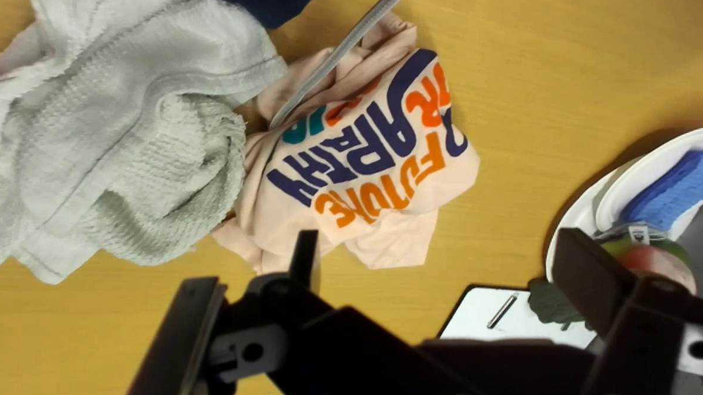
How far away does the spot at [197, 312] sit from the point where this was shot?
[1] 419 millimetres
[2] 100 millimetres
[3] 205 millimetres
2
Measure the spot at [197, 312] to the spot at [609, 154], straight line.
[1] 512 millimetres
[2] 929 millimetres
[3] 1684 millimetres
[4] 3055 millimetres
1
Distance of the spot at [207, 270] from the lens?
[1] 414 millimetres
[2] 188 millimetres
1
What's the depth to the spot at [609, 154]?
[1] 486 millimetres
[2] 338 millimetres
1
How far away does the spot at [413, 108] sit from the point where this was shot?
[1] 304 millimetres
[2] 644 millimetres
1
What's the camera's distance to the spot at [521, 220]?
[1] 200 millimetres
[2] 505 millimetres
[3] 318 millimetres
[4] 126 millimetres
2
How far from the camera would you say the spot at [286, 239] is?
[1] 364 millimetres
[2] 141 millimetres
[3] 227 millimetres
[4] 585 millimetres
1
